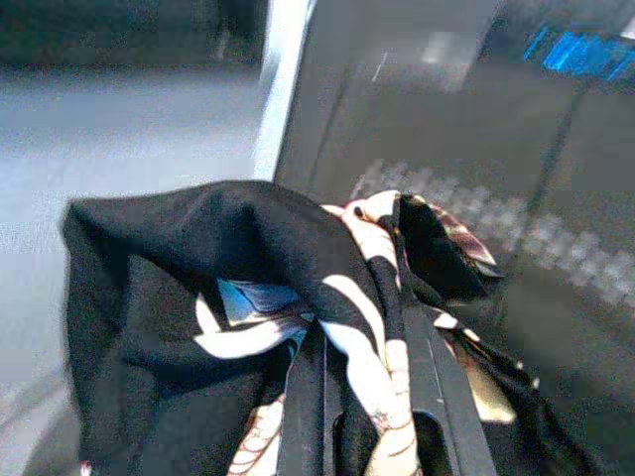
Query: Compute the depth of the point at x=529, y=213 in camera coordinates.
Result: around 11.4 inches
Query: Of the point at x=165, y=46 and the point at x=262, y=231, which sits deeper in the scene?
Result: the point at x=165, y=46
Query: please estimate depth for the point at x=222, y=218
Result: around 3.4 inches
